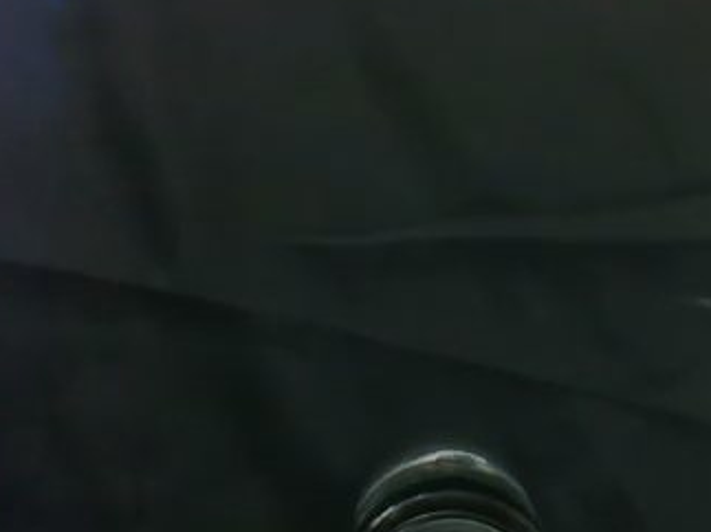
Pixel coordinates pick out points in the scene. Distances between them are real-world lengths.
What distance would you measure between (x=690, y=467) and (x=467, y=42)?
18.5 centimetres

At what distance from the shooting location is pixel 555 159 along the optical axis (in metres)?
0.378

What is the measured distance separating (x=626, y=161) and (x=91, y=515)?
24.6 cm

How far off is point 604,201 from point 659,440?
96 millimetres

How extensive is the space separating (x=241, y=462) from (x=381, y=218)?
0.108m

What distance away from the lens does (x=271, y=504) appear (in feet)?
1.264

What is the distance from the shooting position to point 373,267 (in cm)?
38.2

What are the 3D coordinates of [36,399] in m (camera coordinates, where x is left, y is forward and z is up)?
(0.120, 0.390, -0.051)

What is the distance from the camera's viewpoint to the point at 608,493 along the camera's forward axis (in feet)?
1.241

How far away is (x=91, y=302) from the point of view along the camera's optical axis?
38.8 centimetres

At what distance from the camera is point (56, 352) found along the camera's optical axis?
1.276 ft

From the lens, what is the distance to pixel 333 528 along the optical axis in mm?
384

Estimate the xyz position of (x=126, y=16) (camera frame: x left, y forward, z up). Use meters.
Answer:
(0.085, 0.387, 0.094)

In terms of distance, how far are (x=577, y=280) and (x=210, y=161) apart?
0.485 feet

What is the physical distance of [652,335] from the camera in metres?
0.376

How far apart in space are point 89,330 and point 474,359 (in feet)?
0.483

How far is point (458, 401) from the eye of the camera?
1.250 ft

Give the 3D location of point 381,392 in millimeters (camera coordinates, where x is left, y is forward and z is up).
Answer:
(-10, 383, -49)
